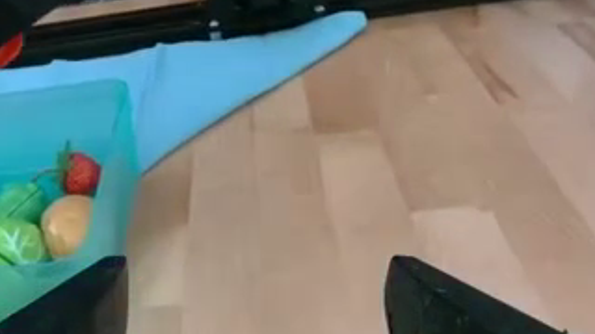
Which is further into the scene, pixel (166, 284) or pixel (225, 26)?
Pixel (225, 26)
Length of the straight line joining pixel (134, 119) and pixel (393, 308)? I need it in metres.
Around 0.425 meters
How far into the scene is pixel (393, 308), counting from the camera? I need it in metres.
Around 0.106 meters
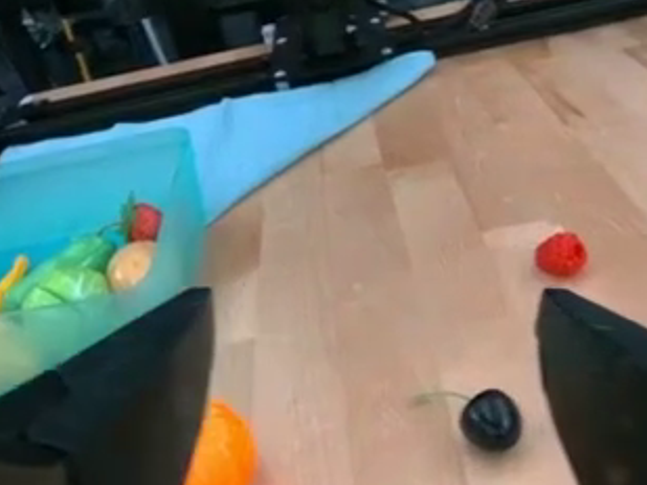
Which is further into the scene, pixel (415, 456) or pixel (449, 268)?
Pixel (449, 268)
Length of the straight line joining pixel (369, 218) and pixel (191, 124)? I need it in metres.
Around 0.258 meters
How far into the scene is pixel (369, 218), counting from the camera? I need it in metres.
Around 0.452 meters
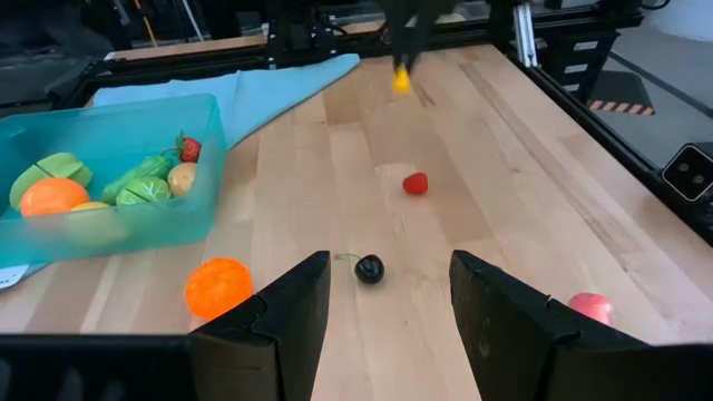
Which is further into the scene, pixel (166, 84) or pixel (196, 252)?
Pixel (166, 84)
Length of the straight line joining pixel (166, 84) and pixel (476, 314)? I need it in metres.
Around 0.661 meters
How far into the scene is pixel (558, 293), counting from the camera? I need it in metres.
Around 0.297 meters
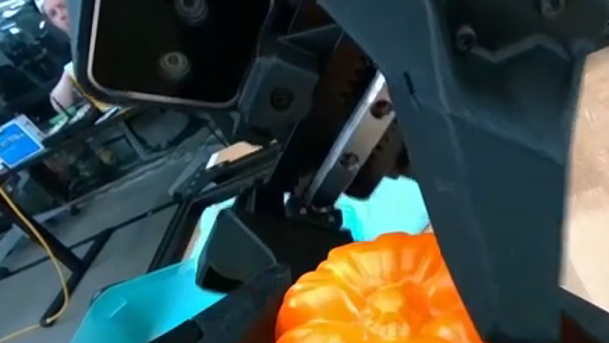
Which is further into the scene, pixel (102, 176) or pixel (209, 82)?
Pixel (102, 176)
Length of the straight line joining pixel (6, 28) and pixel (473, 56)? I need it in metres.
Around 4.167 meters
How far into the scene is pixel (31, 265), counting from the camera? I need it in metres.
Around 3.356 meters
